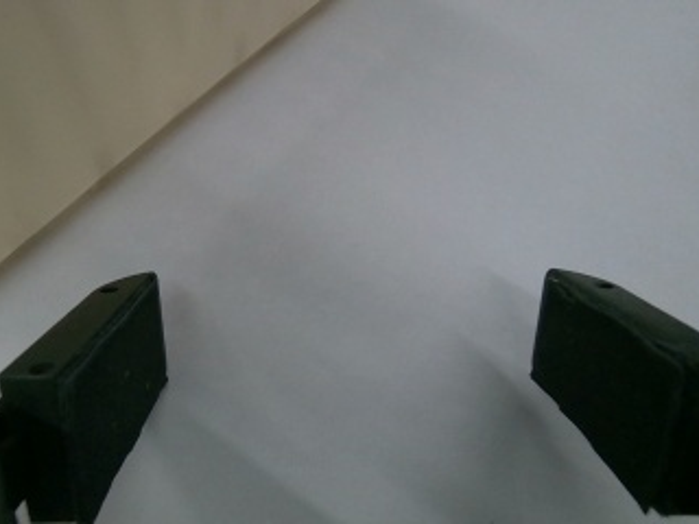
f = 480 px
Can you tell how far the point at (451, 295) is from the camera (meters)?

Approximately 0.125 meters.

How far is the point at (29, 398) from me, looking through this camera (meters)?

Approximately 0.057 meters.

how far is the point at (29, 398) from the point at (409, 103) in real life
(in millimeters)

Approximately 136 millimeters.

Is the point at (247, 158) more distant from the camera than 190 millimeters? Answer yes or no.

No.

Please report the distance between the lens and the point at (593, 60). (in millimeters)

Approximately 183 millimeters.

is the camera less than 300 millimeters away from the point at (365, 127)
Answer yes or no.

Yes.

